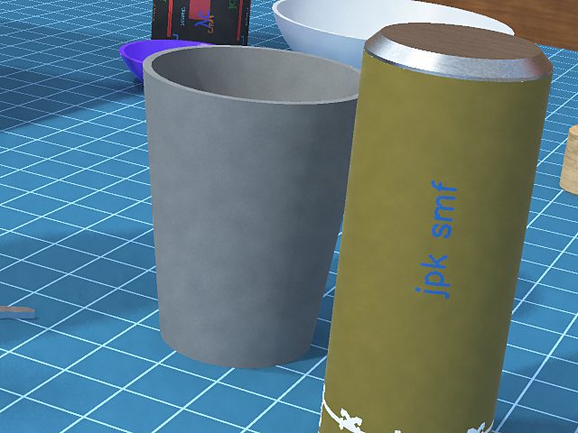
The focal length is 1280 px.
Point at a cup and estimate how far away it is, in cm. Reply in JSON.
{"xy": [246, 196], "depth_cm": 42.0}
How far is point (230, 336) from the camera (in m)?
0.445
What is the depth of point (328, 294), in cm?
52.0
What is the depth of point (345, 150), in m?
0.430
